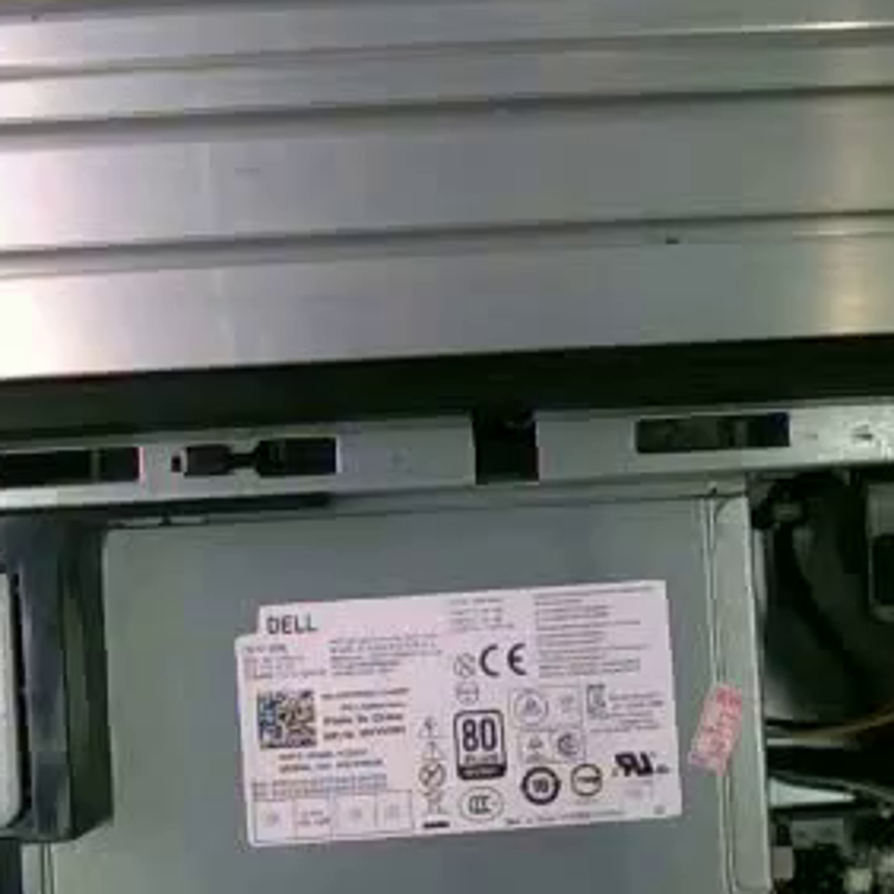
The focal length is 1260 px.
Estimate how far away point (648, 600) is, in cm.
22.5
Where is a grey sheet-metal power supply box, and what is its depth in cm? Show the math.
Position in the image: (153, 743)
Edge pixels: (111, 741), (759, 702)
Size in the image = sqrt((759 - 111)^2 + (741 - 702)^2) = 649 px
Actual size: about 11.6 cm
Depth = focal length * actual size / size in the image = 1260 * 11.6 / 649 = 22.5 cm
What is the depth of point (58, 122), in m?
0.38
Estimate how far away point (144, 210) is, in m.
0.38
